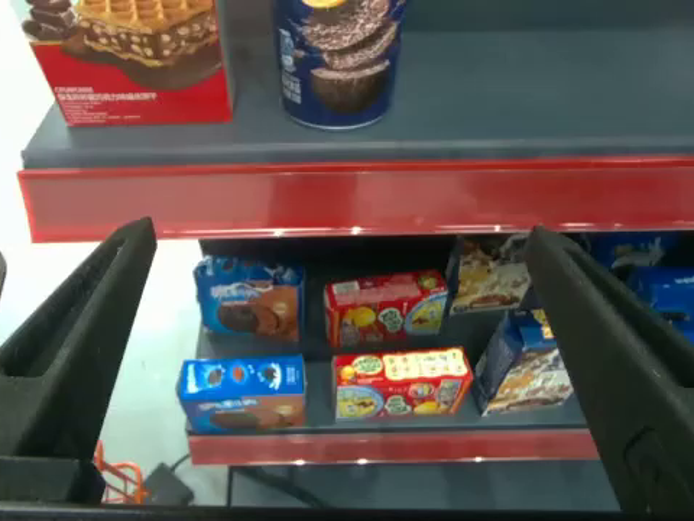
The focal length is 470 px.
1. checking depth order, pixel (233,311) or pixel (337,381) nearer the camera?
pixel (337,381)
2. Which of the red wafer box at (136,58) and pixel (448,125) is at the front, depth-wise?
the red wafer box at (136,58)
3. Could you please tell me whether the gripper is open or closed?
It is open.
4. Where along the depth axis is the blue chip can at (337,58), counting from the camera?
237mm
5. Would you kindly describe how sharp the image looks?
Slightly blurry and soft.
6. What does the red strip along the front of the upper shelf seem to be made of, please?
It seems to be made of shiny, smooth plastic or painted metal.
